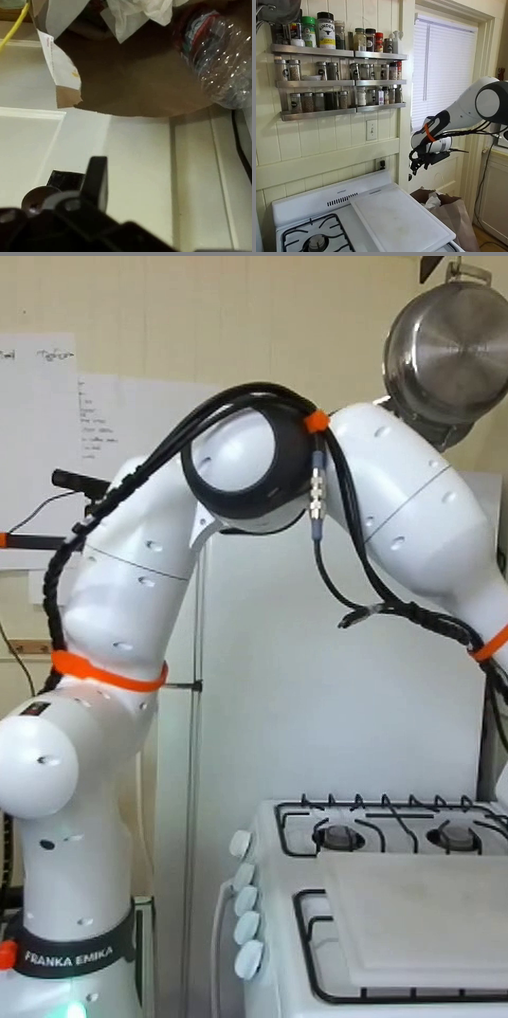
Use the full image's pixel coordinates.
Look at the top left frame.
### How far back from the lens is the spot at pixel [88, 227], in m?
0.102 m

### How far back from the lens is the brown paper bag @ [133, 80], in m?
0.460 m

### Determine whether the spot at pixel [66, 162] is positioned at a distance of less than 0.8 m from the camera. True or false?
true

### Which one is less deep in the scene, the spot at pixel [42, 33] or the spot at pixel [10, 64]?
the spot at pixel [42, 33]

